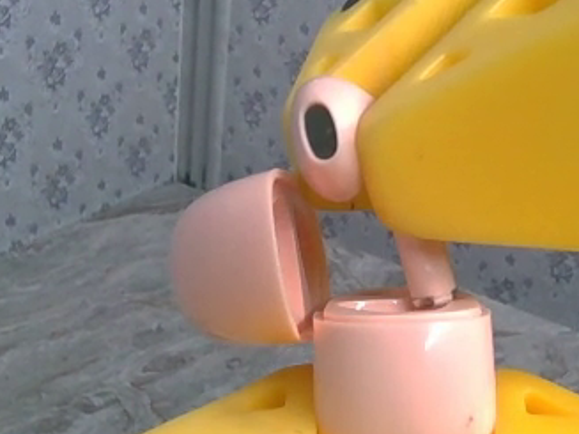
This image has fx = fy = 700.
From the viewpoint of this photo, the surface at (x=335, y=222) is 799 mm away.
From the lens, the surface at (x=457, y=0) is about 104 mm away.
The distance between the lens and the surface at (x=270, y=356) is 591 mm.
